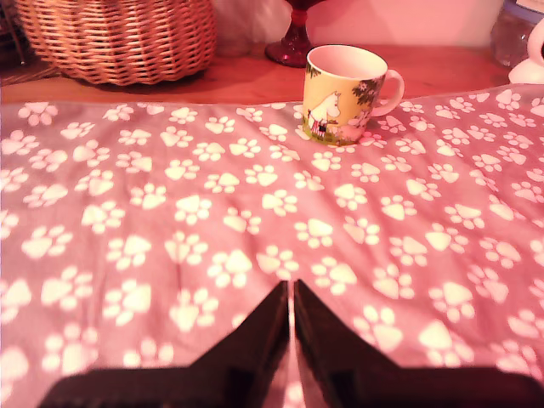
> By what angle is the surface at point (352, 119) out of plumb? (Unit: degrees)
6
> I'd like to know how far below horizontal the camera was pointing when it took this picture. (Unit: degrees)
42
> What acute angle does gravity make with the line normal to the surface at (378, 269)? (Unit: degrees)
0
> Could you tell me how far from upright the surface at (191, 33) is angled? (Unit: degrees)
4
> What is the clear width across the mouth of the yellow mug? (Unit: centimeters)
8
